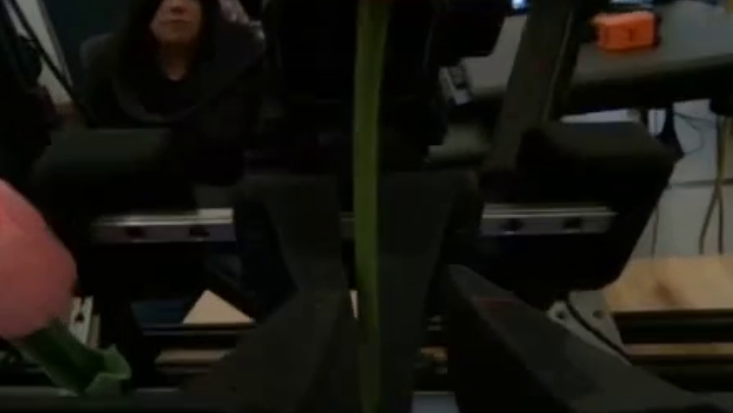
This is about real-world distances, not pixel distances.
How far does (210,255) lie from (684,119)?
132.08 inches

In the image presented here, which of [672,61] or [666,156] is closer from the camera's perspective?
[666,156]

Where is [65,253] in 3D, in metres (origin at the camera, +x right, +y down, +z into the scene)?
(-0.096, 0.015, 0.166)

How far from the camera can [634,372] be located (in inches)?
2.58

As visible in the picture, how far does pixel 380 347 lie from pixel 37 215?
0.112m

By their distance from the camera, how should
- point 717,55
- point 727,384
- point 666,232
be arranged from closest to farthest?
point 727,384 < point 717,55 < point 666,232

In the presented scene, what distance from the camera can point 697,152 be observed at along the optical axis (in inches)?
103.26

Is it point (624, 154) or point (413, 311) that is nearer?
point (413, 311)

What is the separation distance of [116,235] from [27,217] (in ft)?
0.088

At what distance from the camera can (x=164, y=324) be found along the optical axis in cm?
56.0

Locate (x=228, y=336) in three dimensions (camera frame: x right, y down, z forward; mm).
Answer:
(-139, 130, 538)

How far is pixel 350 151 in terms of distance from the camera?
170 millimetres

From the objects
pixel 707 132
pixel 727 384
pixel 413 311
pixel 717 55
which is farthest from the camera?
pixel 707 132

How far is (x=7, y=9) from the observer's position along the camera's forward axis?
383mm

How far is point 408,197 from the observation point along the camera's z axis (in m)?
0.150

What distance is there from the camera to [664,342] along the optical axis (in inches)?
17.47

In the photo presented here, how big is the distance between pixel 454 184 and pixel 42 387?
569mm

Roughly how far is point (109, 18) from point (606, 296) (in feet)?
10.475

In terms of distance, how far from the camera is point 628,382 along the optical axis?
0.062 m

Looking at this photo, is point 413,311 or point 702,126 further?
point 702,126

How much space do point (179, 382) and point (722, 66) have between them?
72.9 cm

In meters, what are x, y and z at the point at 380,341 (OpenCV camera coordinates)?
(0.003, 0.033, 0.131)

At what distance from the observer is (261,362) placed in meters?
0.065
